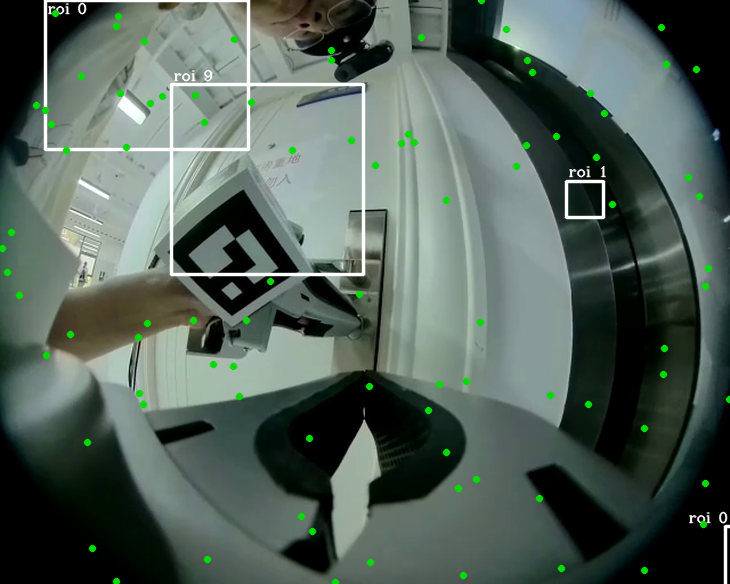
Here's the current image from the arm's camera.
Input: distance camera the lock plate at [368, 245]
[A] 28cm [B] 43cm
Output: A
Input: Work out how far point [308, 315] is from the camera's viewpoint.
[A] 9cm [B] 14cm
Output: B
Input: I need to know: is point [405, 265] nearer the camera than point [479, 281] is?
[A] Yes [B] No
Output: B
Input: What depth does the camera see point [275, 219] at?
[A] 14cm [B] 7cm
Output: B
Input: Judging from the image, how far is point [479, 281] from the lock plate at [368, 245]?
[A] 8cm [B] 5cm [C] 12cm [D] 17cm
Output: D
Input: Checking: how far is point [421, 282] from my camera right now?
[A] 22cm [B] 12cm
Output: A
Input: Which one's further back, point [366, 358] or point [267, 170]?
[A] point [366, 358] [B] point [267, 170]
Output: B
